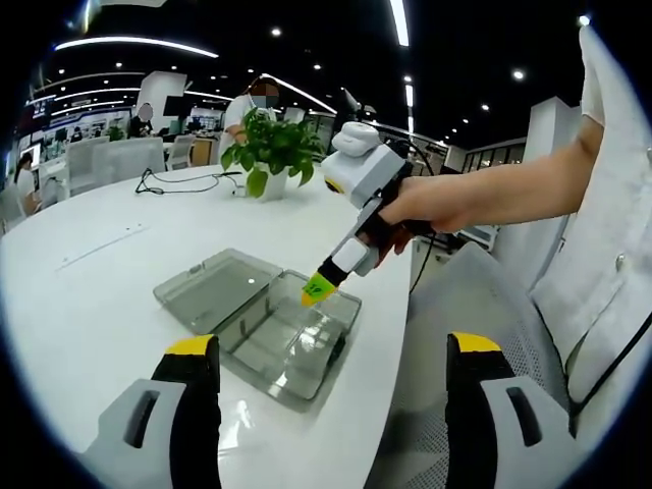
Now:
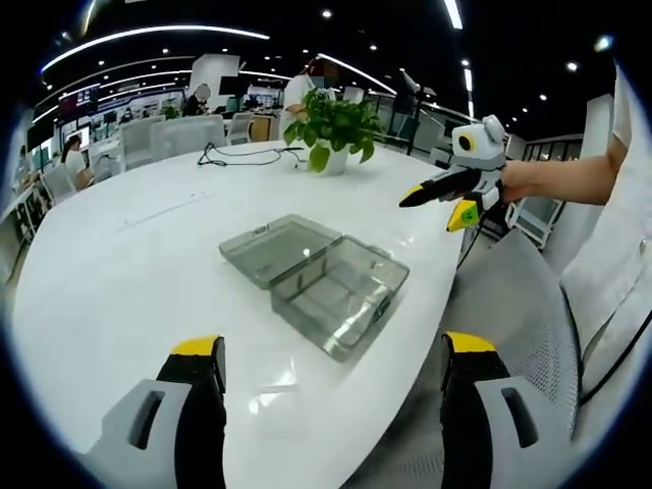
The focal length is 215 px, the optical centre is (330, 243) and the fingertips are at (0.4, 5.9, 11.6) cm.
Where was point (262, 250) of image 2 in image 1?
[199, 292]
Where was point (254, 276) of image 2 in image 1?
[192, 325]
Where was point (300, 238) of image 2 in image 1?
[239, 276]
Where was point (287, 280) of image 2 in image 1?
[230, 327]
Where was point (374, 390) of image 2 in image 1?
[345, 435]
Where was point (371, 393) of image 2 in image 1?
[343, 439]
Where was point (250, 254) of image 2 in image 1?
[186, 297]
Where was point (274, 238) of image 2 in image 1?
[212, 278]
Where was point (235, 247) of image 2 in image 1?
[170, 290]
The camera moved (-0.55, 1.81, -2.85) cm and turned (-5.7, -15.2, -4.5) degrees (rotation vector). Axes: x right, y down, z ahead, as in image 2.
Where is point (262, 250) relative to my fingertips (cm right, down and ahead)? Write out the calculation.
In image 1: (199, 292)
Lens distortion: too large to triangulate
Estimated depth ~ 30.9 cm
Right of the camera ~ -10.1 cm
Down from the camera ~ 1.0 cm
Offset = (right, down, depth) - fingertips = (-10.1, 1.0, 30.9) - (0.4, 5.9, 11.6) = (-10.5, -4.9, 19.3) cm
Between the fingers? no
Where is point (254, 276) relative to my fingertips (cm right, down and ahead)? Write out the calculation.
In image 1: (192, 325)
Lens distortion: too large to triangulate
Estimated depth ~ 25.3 cm
Right of the camera ~ -9.5 cm
Down from the camera ~ 4.1 cm
Offset = (right, down, depth) - fingertips = (-9.5, 4.1, 25.3) - (0.4, 5.9, 11.6) = (-9.9, -1.8, 13.7) cm
Between the fingers? no
